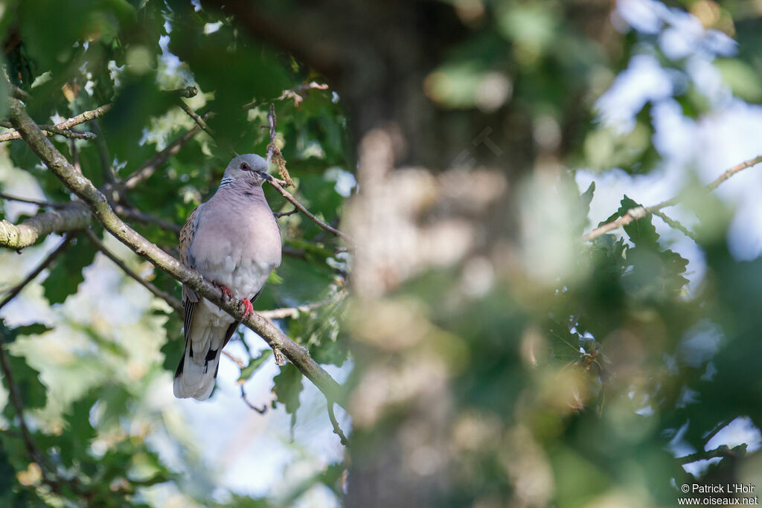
Camera distance of the tree branch seen at 164,257 (inches)?
=> 38.8
the thin twig seen at 133,274 how wide
Report lengths in inches.
=> 0.3
Find the real distance, not the image one, between the thin twig seen at 133,274 and the tree branch seen at 164,257. Report lengths in inches.
=> 9.3
How far away does the thin twig seen at 133,274 sit from the point where this was shot (inches)?
=> 47.5
